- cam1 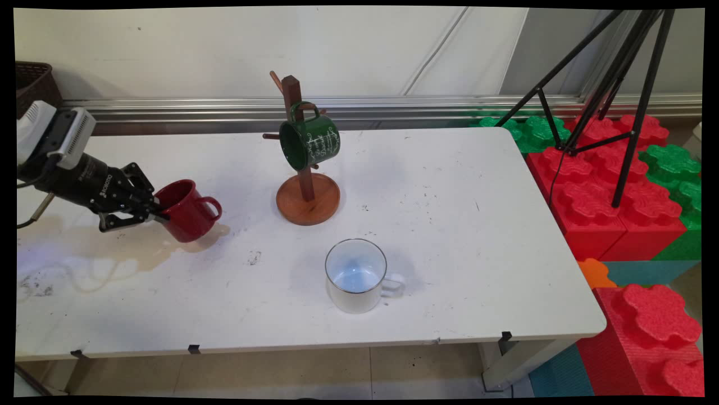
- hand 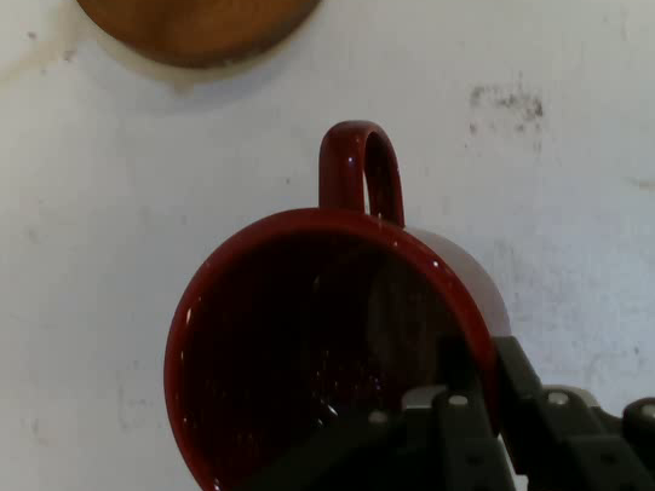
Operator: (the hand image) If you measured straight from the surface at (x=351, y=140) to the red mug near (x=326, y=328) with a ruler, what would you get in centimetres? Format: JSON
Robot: {"answer_cm": 6.9}
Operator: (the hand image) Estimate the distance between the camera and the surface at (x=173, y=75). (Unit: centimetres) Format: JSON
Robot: {"answer_cm": 38.9}
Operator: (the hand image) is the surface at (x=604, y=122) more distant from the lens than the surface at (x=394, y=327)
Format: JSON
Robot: {"answer": true}
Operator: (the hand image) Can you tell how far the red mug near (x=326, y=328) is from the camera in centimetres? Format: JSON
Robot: {"answer_cm": 25.1}
